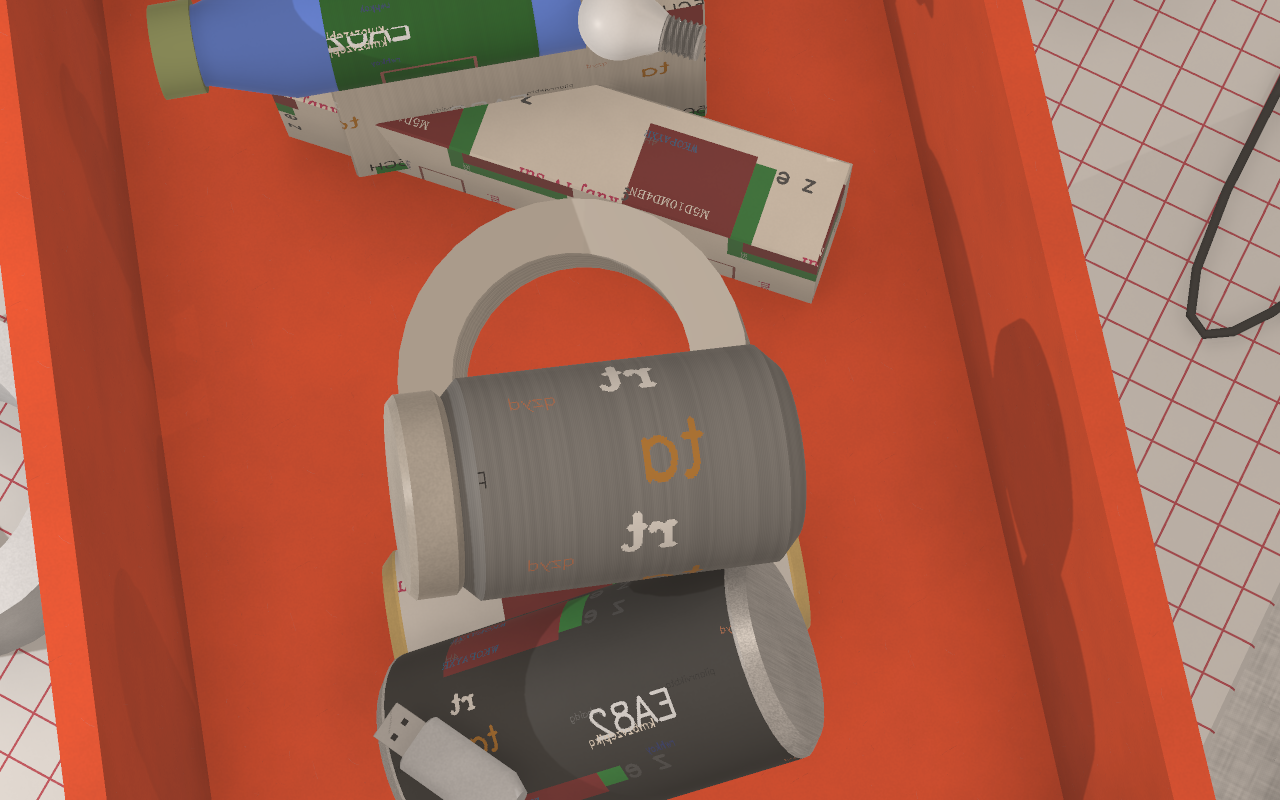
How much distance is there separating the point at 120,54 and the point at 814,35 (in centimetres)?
25.1

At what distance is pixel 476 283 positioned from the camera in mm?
783

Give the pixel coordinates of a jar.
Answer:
(595, 473)

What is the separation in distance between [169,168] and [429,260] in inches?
3.93

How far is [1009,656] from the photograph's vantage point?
2.731 ft

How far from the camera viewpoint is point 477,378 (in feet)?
2.263

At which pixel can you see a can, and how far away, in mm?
(625, 688), 711 mm

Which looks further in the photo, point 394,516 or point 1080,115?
point 1080,115

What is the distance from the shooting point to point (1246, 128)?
883 millimetres

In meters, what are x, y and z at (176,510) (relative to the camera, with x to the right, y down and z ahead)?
(-0.159, 0.038, 0.850)

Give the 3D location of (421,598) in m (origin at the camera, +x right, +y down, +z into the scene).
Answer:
(-0.061, 0.055, 0.687)

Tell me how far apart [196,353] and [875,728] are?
26.8 centimetres

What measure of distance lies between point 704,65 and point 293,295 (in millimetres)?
165

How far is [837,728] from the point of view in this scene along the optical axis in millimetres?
827

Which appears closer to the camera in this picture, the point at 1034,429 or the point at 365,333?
the point at 1034,429

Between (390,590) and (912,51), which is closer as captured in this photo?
(390,590)

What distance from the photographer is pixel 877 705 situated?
82.9cm

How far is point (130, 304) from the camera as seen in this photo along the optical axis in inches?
33.09

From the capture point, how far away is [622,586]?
2.411ft
